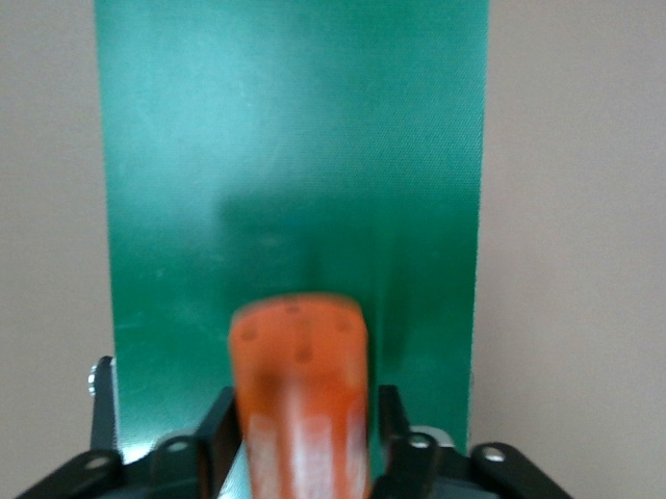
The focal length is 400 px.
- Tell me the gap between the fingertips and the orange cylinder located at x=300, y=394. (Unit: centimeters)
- The orange cylinder located at x=300, y=394 is 4.7 centimeters away.
